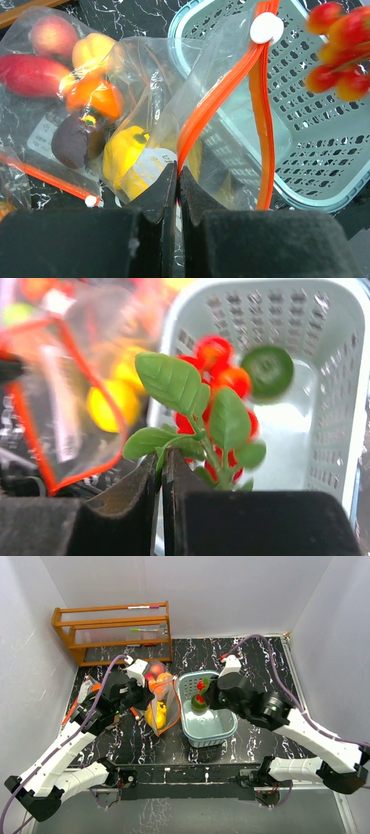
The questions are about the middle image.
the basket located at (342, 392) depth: 279 millimetres.
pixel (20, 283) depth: 520 millimetres.
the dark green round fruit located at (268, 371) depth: 371 millimetres.
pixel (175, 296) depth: 406 millimetres.
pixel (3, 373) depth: 221 millimetres.
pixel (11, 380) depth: 230 millimetres.
